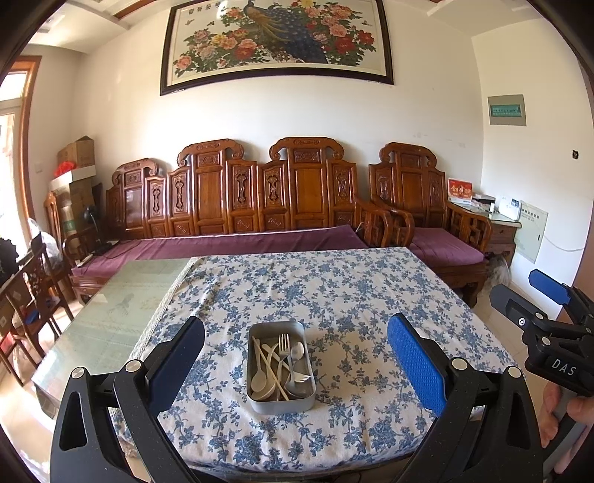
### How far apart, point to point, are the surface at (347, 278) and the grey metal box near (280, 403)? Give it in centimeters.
52 centimeters

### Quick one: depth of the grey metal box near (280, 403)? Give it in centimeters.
32 centimeters

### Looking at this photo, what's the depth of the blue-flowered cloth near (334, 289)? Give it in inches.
28 inches

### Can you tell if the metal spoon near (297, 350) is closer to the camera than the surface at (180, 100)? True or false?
true

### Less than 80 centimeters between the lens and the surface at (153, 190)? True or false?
false

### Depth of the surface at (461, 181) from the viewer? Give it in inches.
60 inches

